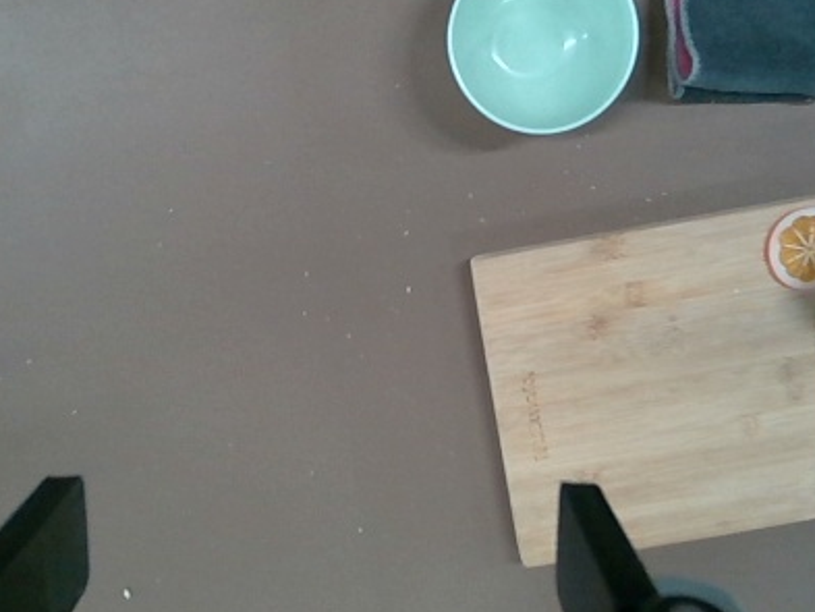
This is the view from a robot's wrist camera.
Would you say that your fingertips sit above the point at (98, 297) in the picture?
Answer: No.
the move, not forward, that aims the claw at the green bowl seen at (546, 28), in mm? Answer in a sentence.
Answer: The sideways and vertical offset from the gripper's axis to the green bowl is 124 millimeters right and 137 millimeters up.
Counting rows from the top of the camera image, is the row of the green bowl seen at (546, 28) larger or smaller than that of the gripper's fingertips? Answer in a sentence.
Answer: The row number is smaller for the green bowl seen at (546, 28).
